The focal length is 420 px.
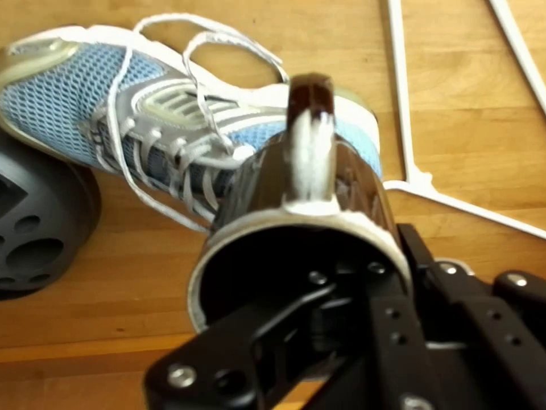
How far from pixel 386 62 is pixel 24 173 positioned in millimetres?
270

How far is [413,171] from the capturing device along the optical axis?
0.365 meters

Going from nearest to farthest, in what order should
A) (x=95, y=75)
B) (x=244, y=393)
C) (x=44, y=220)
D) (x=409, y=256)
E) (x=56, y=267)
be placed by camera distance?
(x=244, y=393) → (x=409, y=256) → (x=95, y=75) → (x=44, y=220) → (x=56, y=267)

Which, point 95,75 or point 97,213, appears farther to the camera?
point 97,213

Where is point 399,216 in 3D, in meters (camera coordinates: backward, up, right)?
(-0.403, -0.012, 0.125)

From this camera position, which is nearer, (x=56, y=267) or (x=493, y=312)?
(x=493, y=312)

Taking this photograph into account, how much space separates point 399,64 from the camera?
304 millimetres

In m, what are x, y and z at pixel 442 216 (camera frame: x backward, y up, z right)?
(-0.403, -0.012, 0.169)

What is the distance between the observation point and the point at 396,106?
330 millimetres

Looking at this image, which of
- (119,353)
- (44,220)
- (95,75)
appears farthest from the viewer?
(119,353)

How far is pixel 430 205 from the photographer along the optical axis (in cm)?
39.4

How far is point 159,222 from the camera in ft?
1.328

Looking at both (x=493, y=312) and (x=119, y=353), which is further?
(x=119, y=353)

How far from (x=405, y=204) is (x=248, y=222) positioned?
1.006ft

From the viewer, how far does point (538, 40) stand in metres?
0.297

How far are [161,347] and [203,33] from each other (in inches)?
14.64

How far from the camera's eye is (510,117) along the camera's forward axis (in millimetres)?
336

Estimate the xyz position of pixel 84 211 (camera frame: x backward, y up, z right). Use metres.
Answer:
(-0.356, -0.005, -0.153)

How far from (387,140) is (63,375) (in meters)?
0.457

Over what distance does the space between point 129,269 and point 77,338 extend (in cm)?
14.1

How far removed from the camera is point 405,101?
1.060 feet

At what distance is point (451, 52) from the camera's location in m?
0.303

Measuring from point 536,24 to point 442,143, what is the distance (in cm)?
11.0
